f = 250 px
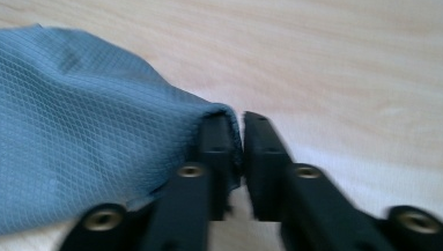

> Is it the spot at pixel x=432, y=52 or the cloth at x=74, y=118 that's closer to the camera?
The spot at pixel x=432, y=52 and the cloth at x=74, y=118 differ in depth, and the closer of them is the cloth at x=74, y=118.
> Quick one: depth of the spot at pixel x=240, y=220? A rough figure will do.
From where the picture was taken, the spot at pixel x=240, y=220 is about 5 inches away.
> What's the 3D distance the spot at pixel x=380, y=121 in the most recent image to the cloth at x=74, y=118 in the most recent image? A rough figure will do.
The 3D distance between the spot at pixel x=380, y=121 in the most recent image and the cloth at x=74, y=118 in the most recent image comes to 6 inches.
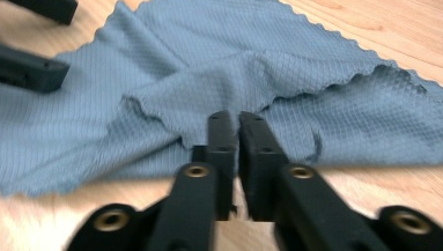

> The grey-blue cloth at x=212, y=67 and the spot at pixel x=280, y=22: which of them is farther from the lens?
Between the grey-blue cloth at x=212, y=67 and the spot at pixel x=280, y=22, the more distant from the lens is the spot at pixel x=280, y=22.
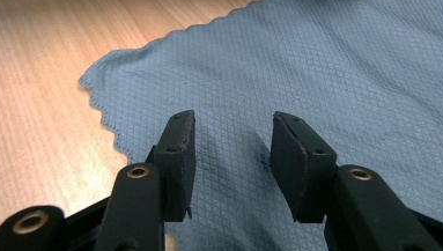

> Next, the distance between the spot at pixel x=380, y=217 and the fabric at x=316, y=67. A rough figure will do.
Between the spot at pixel x=380, y=217 and the fabric at x=316, y=67, the distance is 4 inches.
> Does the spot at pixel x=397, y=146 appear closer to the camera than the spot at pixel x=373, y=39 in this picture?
yes
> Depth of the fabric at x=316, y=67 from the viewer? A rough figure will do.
The camera's distance to the fabric at x=316, y=67 comes out to 5 inches.
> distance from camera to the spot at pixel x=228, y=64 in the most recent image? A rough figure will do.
Seen from the camera, the spot at pixel x=228, y=64 in the most recent image lies at a depth of 5 inches.
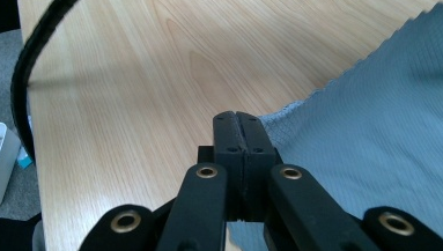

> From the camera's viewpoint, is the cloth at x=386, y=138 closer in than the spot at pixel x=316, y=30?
yes
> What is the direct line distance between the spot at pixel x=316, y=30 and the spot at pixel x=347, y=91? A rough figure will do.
In the real scene, the spot at pixel x=316, y=30 and the spot at pixel x=347, y=91 are separated by 4 inches, point to point.
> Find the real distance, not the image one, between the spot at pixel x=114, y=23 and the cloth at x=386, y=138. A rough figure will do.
The actual distance between the spot at pixel x=114, y=23 and the cloth at x=386, y=138 is close to 10 inches.
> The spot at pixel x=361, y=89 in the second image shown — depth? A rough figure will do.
The range from the camera to the spot at pixel x=361, y=89 in the second image shown is 5 inches.
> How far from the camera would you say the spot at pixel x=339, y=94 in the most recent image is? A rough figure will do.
The depth of the spot at pixel x=339, y=94 in the most recent image is 8 inches.
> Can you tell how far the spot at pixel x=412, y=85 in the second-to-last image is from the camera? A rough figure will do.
The spot at pixel x=412, y=85 in the second-to-last image has a depth from the camera of 5 inches.
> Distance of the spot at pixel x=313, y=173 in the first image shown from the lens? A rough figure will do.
In camera coordinates, the spot at pixel x=313, y=173 in the first image shown has a depth of 3 inches.
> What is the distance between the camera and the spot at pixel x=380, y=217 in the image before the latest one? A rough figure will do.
The camera's distance to the spot at pixel x=380, y=217 in the image before the latest one comes out to 2 inches.
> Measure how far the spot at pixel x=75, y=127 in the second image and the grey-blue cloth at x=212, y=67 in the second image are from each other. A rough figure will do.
As the crow flies, the spot at pixel x=75, y=127 in the second image to the grey-blue cloth at x=212, y=67 in the second image is 3 inches.
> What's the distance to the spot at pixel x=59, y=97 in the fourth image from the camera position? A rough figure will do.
Along the camera's viewing axis, the spot at pixel x=59, y=97 in the fourth image is 8 inches out.
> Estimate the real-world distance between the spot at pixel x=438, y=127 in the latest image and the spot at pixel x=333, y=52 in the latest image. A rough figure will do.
The 3D distance between the spot at pixel x=438, y=127 in the latest image and the spot at pixel x=333, y=52 in the latest image comes to 4 inches.
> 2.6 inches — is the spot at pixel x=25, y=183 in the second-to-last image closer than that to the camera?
no
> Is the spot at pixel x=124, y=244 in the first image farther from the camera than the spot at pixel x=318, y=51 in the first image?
no
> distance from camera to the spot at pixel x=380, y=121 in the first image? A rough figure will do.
The camera's distance to the spot at pixel x=380, y=121 in the first image comes out to 6 inches.
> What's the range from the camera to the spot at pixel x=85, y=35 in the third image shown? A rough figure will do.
Looking through the camera, the spot at pixel x=85, y=35 in the third image shown is about 6 inches away.
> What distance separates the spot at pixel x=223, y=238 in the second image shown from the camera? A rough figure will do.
The spot at pixel x=223, y=238 in the second image shown sits 4 inches from the camera.
